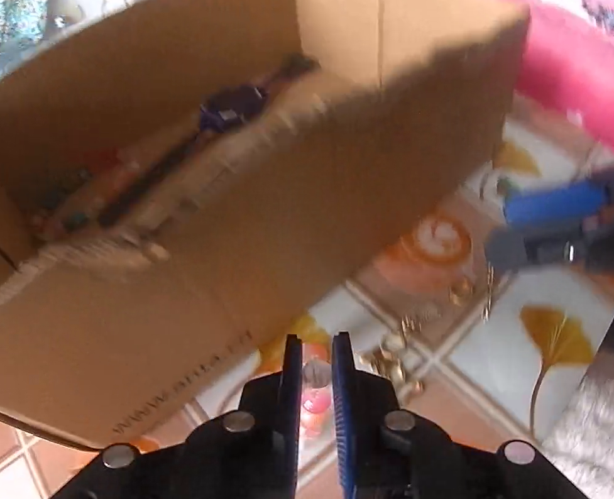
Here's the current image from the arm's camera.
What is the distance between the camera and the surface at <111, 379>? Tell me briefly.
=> Looks like 11.3 centimetres.
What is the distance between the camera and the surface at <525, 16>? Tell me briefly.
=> Looks like 15.1 centimetres.
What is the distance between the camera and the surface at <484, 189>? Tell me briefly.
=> Looks like 22.5 centimetres.
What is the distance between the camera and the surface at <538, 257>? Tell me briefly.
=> Looks like 14.7 centimetres.
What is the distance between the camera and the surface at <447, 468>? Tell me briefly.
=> Looks like 6.2 centimetres.
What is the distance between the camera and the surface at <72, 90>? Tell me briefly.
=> Looks like 22.1 centimetres.
